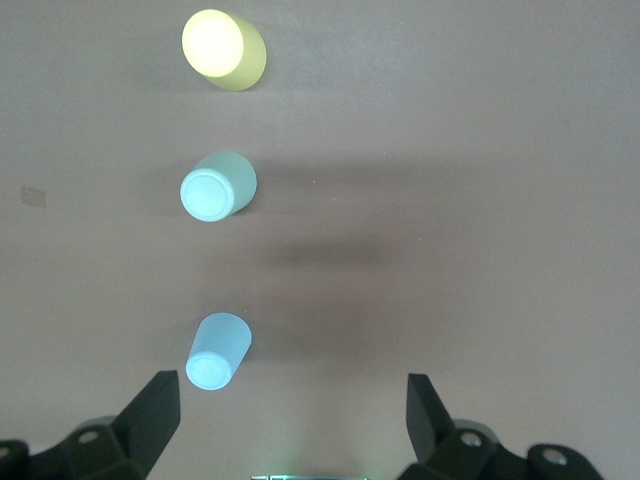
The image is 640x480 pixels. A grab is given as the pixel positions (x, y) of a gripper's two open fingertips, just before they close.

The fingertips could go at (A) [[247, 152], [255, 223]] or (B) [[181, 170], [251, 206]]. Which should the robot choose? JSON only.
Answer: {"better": "B", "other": "slips"}

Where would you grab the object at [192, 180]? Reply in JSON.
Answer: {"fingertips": [[194, 157], [242, 217]]}

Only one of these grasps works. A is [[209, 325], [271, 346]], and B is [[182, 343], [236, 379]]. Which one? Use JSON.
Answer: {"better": "B", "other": "misses"}

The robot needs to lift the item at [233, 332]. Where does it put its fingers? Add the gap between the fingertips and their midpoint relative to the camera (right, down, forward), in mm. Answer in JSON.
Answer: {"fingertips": [[185, 344], [245, 367]], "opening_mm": 81, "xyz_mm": [-135, 145, 490]}

